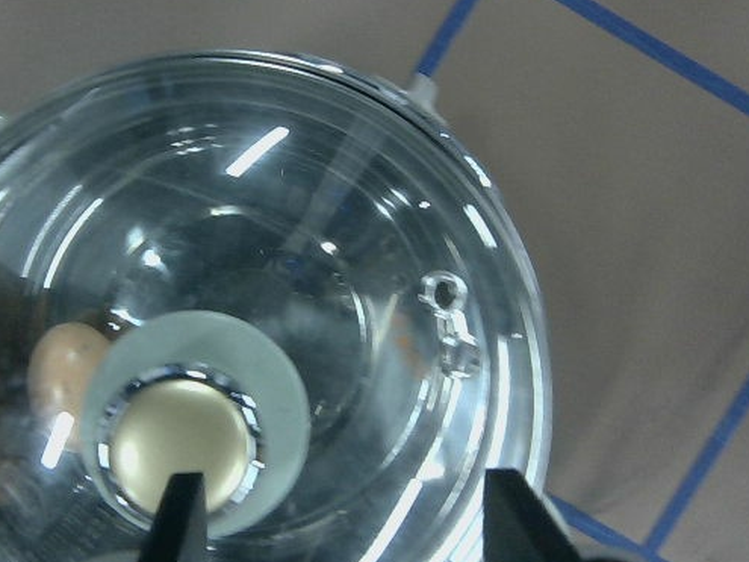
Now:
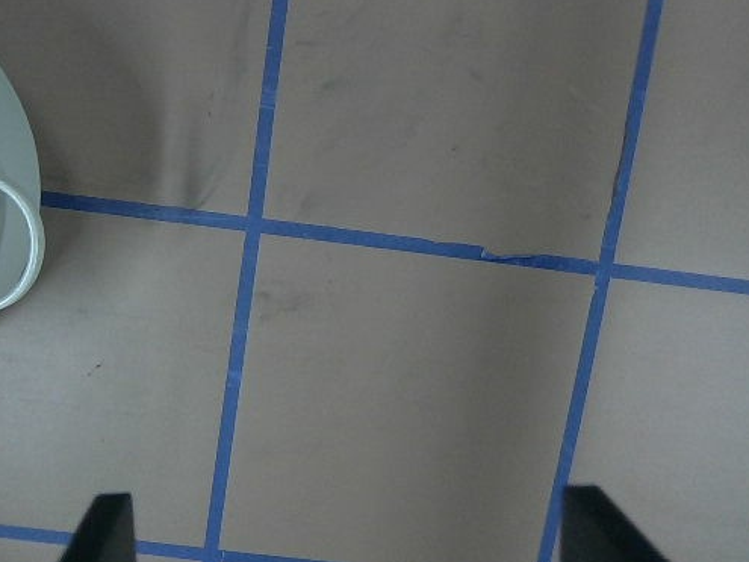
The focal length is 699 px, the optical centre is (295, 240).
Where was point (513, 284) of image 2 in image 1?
out of view
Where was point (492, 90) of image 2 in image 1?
out of view
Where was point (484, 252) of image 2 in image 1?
out of view
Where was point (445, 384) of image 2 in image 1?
out of view
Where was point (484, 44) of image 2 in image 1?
out of view
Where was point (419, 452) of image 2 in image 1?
out of view
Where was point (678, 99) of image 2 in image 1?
out of view
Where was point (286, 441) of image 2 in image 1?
out of view
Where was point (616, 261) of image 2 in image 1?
out of view
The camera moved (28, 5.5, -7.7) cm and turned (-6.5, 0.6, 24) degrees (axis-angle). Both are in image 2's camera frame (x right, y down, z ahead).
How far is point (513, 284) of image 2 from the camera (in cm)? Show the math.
In image 1: out of view, so can't triangulate
Depth by eye: about 47.0 cm
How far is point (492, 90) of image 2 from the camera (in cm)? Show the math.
In image 1: out of view, so can't triangulate
Depth by eye: about 45.1 cm
